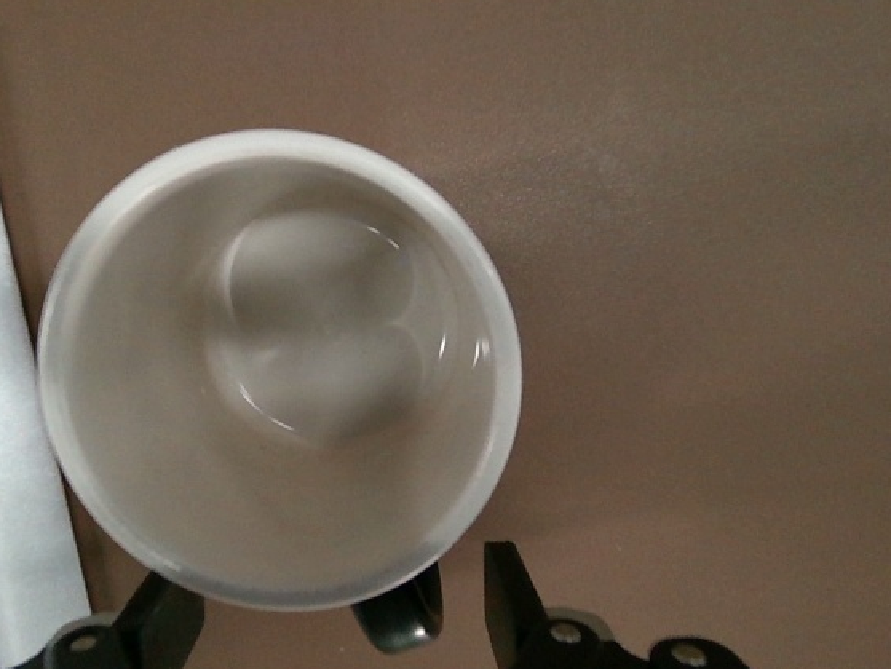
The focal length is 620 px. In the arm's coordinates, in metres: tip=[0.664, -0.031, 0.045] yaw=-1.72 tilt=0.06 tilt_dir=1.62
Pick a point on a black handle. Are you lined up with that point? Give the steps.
Black handle: at (404, 615)
Spot straight below the gripper: (360, 491)
Offset right in the image ≈ 0.017 m
Offset up in the image ≈ -0.011 m
Image right, in the arm's axes = (cos(yaw), sin(yaw)) = (cos(-1.72), sin(-1.72)) = (-0.149, -0.989)
Image up, in the arm's axes = (-sin(yaw), cos(yaw)) = (0.989, -0.149)
Move = offset right * image right + offset up * image up = 0.017 * (-0.149, -0.989) + (-0.011) * (0.989, -0.149) = (-0.013, -0.015) m
New position = tip + move = (0.664, -0.031) + (-0.013, -0.015) = (0.651, -0.046) m
Distance to move = sqrt((-0.013)^2 + (-0.015)^2) = 0.01985 m
Lined up (within 0.02 m)? 0.01985 < 0.02, so yes
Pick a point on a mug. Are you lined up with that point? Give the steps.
Mug: at (278, 368)
Spot straight below the gripper: (360, 491)
Offset right in the image ≈ -0.027 m
Offset up in the image ≈ 0.044 m
Image right, in the arm's axes = (cos(yaw), sin(yaw)) = (cos(-1.72), sin(-1.72)) = (-0.149, -0.989)
Image up, in the arm's axes = (-sin(yaw), cos(yaw)) = (0.989, -0.149)
Move = offset right * image right + offset up * image up = -0.027 * (-0.149, -0.989) + 0.044 * (0.989, -0.149) = (0.048, 0.020) m
New position = tip + move = (0.664, -0.031) + (0.048, 0.020) = (0.712, -0.011) m
Distance to move = sqrt(0.048^2 + 0.020^2) = 0.052 m
Lined up (within 0.02 m)? 0.052 >= 0.02, so no
